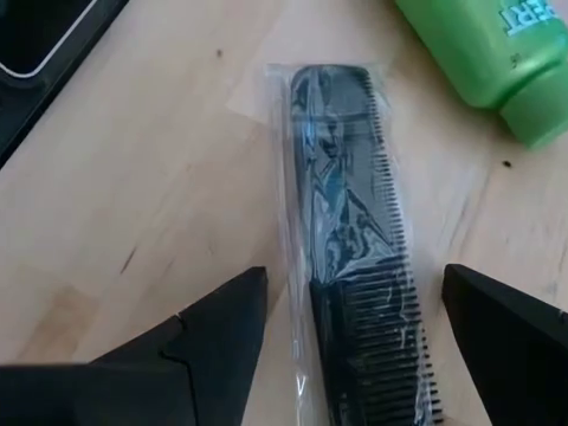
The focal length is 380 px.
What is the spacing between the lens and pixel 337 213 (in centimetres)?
8.6

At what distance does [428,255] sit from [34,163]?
10.3 cm

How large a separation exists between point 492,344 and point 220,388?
2.20 inches

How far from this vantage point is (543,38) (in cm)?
9.5

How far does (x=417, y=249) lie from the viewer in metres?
0.091

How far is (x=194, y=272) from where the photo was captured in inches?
3.57

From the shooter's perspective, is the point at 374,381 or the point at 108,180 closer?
the point at 374,381

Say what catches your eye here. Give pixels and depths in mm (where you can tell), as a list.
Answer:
- green bottle (496, 47): 95 mm
- clear wrapper (347, 237)

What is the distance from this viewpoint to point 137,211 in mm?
97

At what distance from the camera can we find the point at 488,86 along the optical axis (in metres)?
0.093

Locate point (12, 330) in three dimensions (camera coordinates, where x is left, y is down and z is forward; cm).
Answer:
(6.2, 2.7, 9.5)

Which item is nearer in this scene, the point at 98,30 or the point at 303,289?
the point at 303,289

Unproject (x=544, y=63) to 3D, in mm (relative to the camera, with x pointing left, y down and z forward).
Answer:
(-69, -40, 94)

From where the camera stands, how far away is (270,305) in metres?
0.088

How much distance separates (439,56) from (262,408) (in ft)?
0.322

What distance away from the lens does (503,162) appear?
3.84 inches

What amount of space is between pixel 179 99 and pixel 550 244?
0.348 feet
